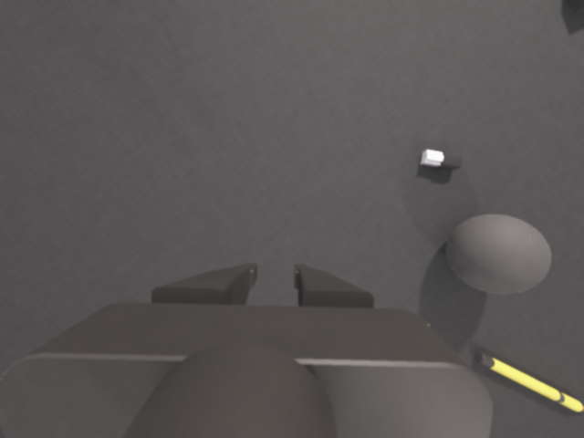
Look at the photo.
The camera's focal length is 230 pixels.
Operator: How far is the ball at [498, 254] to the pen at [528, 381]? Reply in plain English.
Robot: Taking depth into account, the ball at [498, 254] and the pen at [528, 381] are 0.173 m apart.
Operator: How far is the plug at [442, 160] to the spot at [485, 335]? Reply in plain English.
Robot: Taking depth into account, the plug at [442, 160] and the spot at [485, 335] are 0.186 m apart.
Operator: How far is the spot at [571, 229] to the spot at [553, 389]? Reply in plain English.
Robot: Taking depth into account, the spot at [571, 229] and the spot at [553, 389] are 0.165 m apart.
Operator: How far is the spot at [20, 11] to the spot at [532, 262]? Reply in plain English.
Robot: Taking depth into account, the spot at [20, 11] and the spot at [532, 262] are 0.456 m apart.
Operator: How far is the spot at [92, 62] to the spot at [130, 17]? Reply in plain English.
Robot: Taking depth into account, the spot at [92, 62] and the spot at [130, 17] are 0.052 m apart.
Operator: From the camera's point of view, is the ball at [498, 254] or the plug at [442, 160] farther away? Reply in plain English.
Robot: Measured from the camera, the farther of the plug at [442, 160] and the ball at [498, 254] is the plug.
